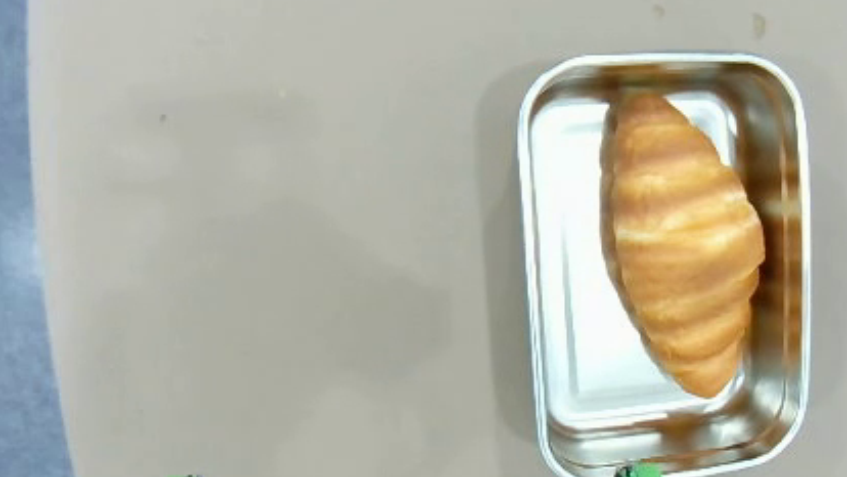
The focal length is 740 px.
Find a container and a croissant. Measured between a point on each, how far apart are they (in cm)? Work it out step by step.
Container: at (610, 410), depth ≈ 36.9 cm
Croissant: at (680, 222), depth ≈ 30.4 cm
Offset across the image ≈ 9.1 cm
Depth offset = 36.9 − 30.4 = 6.5 cm
Total distance = √(offset across the image² + depth offset²) = √(9.1² + 6.5²) = 11.2 cm
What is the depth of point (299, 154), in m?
0.345
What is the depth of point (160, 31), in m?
0.331
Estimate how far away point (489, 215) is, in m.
0.352
